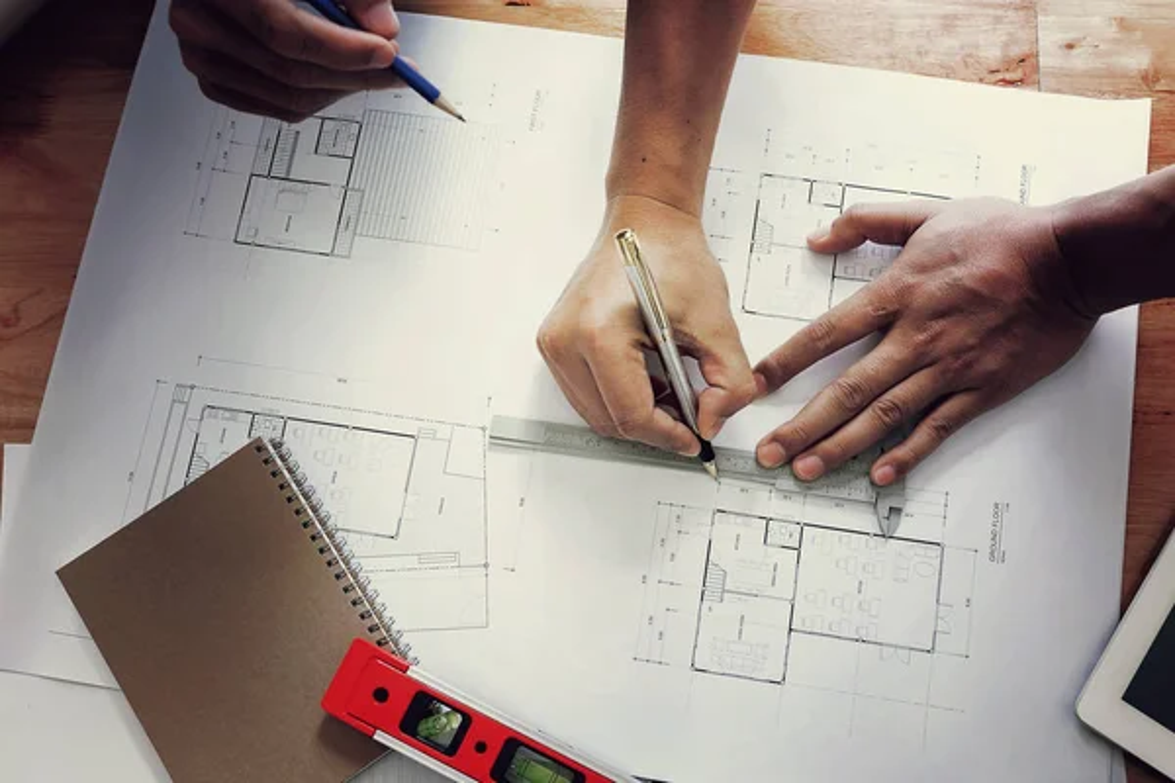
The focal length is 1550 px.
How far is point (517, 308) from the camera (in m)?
0.84
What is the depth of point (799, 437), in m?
0.81
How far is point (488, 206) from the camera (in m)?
0.86
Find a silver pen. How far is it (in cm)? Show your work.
Position in the image: (662, 339)
Endpoints: (621, 230), (715, 480)
Size in the image = √((715 − 621)² + (480 − 230)²) = 267 px
True size ≈ 13.3 cm
Depth = focal length × true size ÷ size in the image = 1550 × 13.3 ÷ 267 = 77.2 cm
